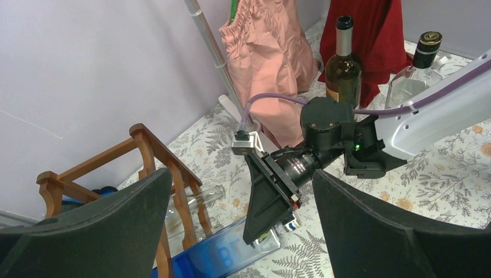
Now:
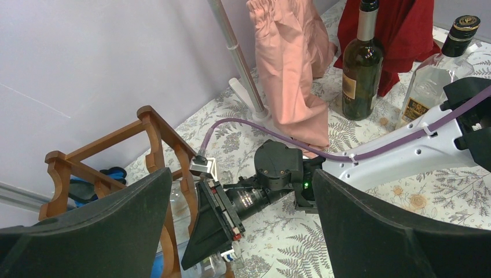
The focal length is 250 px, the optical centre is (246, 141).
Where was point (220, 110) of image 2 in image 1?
[211, 127]
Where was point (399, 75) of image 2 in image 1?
[379, 86]
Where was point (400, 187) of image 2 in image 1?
[387, 192]
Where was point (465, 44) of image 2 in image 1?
[431, 57]
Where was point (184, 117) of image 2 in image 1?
[176, 135]
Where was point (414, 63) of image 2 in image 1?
[391, 75]
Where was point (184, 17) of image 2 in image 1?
[173, 39]
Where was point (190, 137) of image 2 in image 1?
[182, 154]
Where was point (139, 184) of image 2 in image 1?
on the gripper
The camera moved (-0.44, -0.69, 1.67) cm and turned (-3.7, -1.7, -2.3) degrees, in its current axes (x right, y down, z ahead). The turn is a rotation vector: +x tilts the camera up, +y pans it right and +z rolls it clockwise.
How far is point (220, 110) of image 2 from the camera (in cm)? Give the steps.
In image 1: (211, 127)
Lens distortion: small
With the camera's turn undone = (211, 127) rotated by (3.7, 1.7, 2.3) degrees = (219, 110)
Shift in x = 219 - 220 = -1 px, too small to triangulate
Depth by eye ~ 77.1 cm
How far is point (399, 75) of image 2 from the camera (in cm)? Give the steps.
In image 1: (379, 86)
Lens distortion: small
With the camera's turn undone = (379, 86) rotated by (3.7, 1.7, 2.3) degrees = (393, 73)
Shift in x = 393 - 399 = -6 px, too small to triangulate
Depth by eye ~ 64.8 cm
